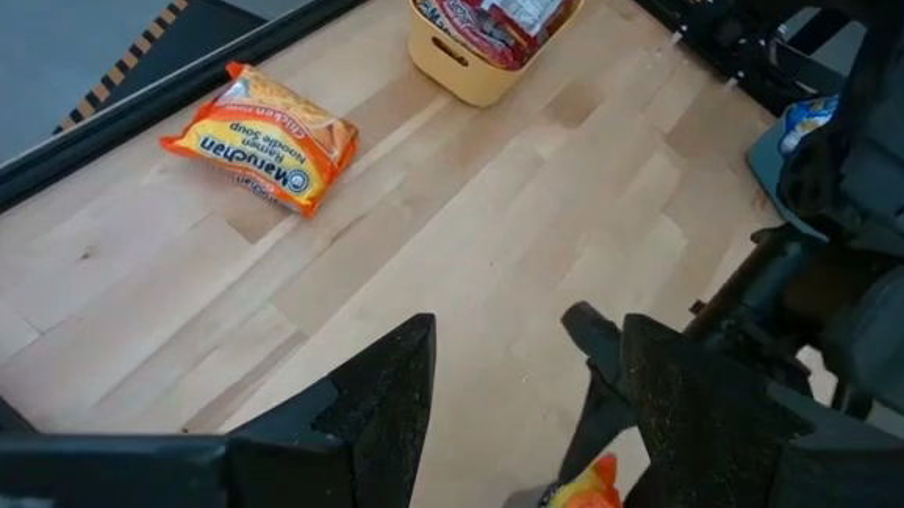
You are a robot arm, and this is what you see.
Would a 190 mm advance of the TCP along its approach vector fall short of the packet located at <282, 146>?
Yes
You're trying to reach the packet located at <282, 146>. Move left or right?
Left
